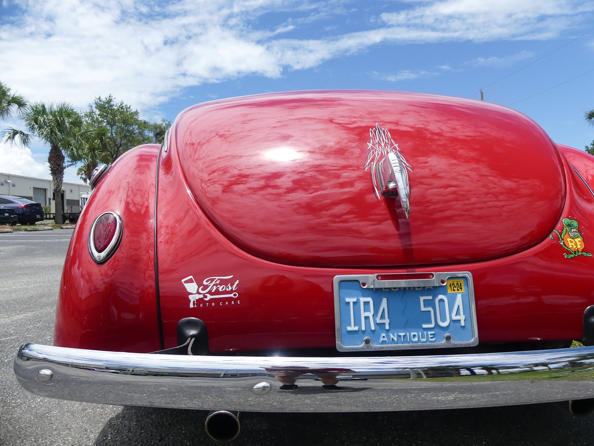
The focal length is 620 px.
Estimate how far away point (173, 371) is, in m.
1.273
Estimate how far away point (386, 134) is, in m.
1.592
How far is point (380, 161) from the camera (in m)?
1.514
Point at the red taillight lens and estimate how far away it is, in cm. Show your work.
Location: (104, 236)
Edge pixels: (96, 261), (113, 212)
Apparent size = √((113 − 96)² + (261 − 212)²) = 52 px
Real size ≈ 12.6 cm
Depth = focal length × real size ÷ apparent size = 620 × 12.6 ÷ 52 = 150.2 cm
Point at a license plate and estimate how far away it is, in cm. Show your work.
Location: (405, 312)
Edge pixels: (335, 313), (475, 311)
Apparent size = √((475 − 335)² + (313 − 311)²) = 140 px
Real size ≈ 31.7 cm
Depth = focal length × real size ÷ apparent size = 620 × 31.7 ÷ 140 = 140.4 cm
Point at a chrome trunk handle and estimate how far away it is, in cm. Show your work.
Location: (394, 179)
Edge pixels: (385, 156), (407, 217)
Apparent size = √((407 − 385)² + (217 − 156)²) = 65 px
Real size ≈ 15.4 cm
Depth = focal length × real size ÷ apparent size = 620 × 15.4 ÷ 65 = 146.9 cm
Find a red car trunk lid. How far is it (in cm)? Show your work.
Location: (331, 186)
Edge pixels: (182, 165), (562, 189)
Apparent size = √((562 − 182)² + (189 − 165)²) = 381 px
Real size ≈ 93.4 cm
Depth = focal length × real size ÷ apparent size = 620 × 93.4 ÷ 381 = 152.0 cm
